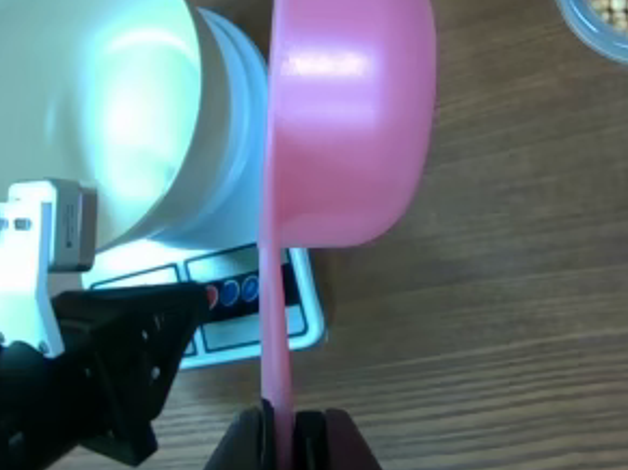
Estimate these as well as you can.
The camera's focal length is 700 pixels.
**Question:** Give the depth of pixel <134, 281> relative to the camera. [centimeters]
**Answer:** 42.7 centimeters

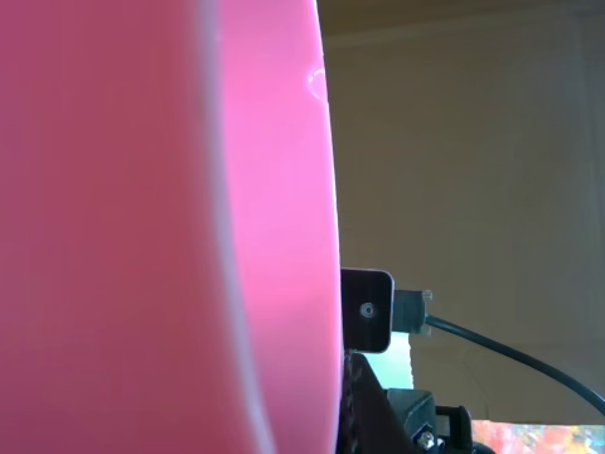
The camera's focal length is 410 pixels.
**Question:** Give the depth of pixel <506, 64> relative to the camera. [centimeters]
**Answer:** 65.4 centimeters

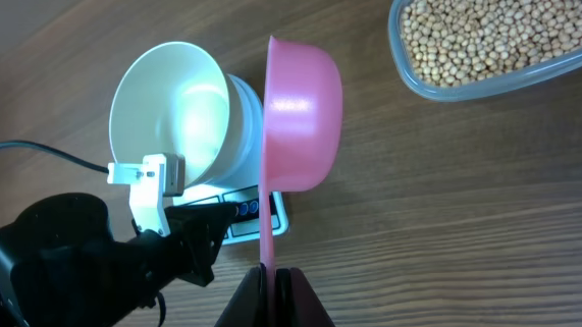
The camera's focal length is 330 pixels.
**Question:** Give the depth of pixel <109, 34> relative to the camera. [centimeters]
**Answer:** 55.1 centimeters

